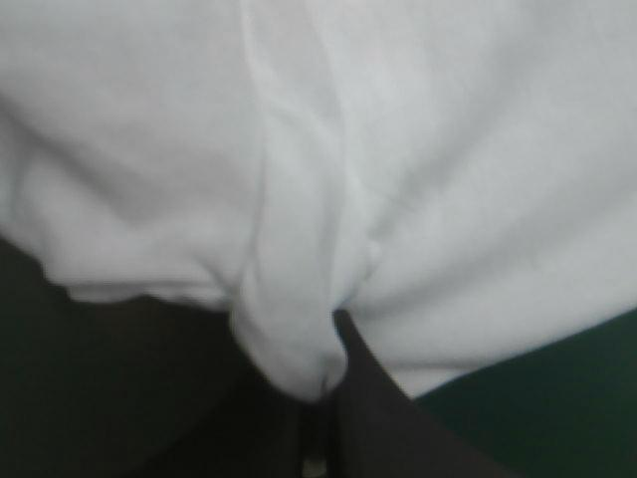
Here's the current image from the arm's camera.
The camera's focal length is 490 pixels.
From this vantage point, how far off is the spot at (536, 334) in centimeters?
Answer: 11.4
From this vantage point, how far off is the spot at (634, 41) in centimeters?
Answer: 9.7
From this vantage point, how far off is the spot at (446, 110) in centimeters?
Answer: 9.6
